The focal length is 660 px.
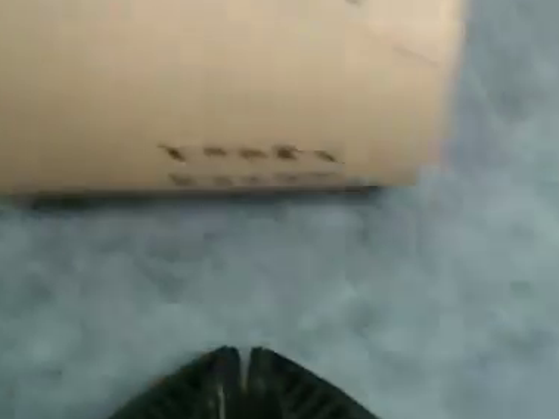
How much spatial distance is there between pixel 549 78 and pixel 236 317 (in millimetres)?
107

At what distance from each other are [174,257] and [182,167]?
25mm

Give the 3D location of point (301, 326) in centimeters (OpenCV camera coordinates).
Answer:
(0.5, 2.6, 14.6)

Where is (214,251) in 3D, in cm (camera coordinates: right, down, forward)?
(-1.5, 1.0, 15.8)

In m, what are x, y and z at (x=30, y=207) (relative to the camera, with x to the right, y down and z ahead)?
(-0.063, 0.000, 0.169)

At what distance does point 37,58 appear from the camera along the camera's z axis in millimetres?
128

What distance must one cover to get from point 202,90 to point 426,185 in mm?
63

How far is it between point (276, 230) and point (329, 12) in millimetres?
54

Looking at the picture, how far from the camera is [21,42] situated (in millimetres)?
127

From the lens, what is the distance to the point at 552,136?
16.9cm

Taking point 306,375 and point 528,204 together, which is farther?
point 528,204

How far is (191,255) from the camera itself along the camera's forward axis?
158mm

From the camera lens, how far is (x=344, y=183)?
0.153m

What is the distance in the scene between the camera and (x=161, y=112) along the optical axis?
0.441 ft

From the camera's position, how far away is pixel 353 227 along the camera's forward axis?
159mm

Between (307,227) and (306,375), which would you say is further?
(307,227)

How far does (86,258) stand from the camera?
15.9cm

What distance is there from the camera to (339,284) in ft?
0.496

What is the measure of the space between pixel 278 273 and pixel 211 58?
0.169ft
